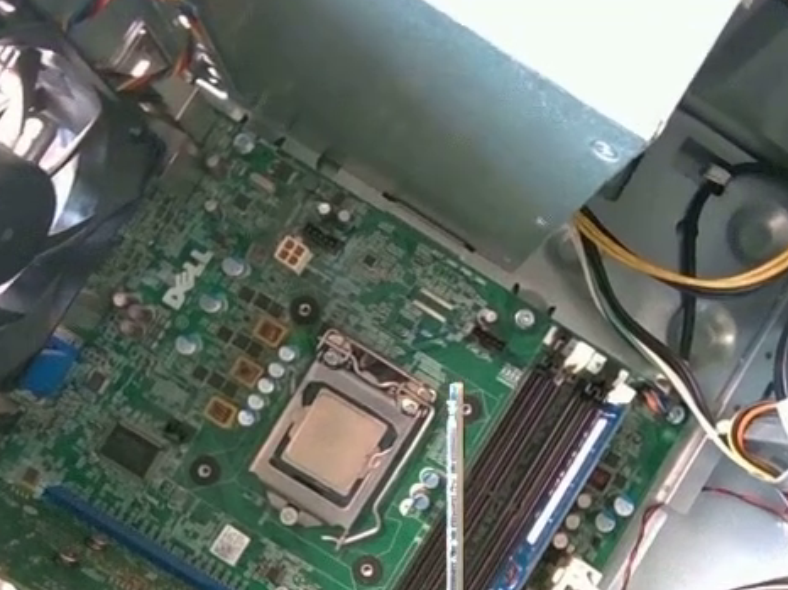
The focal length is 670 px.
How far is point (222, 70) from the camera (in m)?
0.244
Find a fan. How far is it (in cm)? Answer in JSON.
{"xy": [14, 164], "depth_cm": 15.8}
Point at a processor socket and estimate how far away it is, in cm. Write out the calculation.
Pixel: (352, 423)
Endpoints: (299, 508), (385, 362)
Apparent span = √((385 − 299)² + (508 − 362)²) = 169 px
Physical span ≈ 6.6 cm
Distance = focal length × physical span / apparent span = 670 × 6.6 / 169 = 26.2 cm
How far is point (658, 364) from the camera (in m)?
0.268
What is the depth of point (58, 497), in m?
0.252
